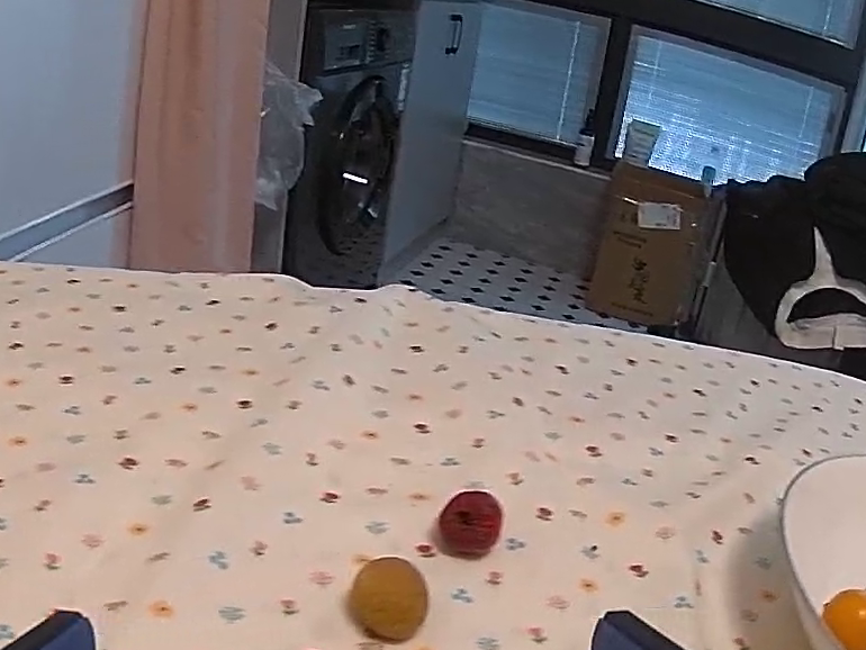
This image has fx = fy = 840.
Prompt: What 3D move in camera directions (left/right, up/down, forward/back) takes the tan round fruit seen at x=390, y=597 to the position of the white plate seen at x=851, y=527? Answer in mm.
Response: Right by 212 millimetres / up by 10 millimetres / forward by 58 millimetres.

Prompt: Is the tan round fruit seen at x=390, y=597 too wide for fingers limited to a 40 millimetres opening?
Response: Nope.

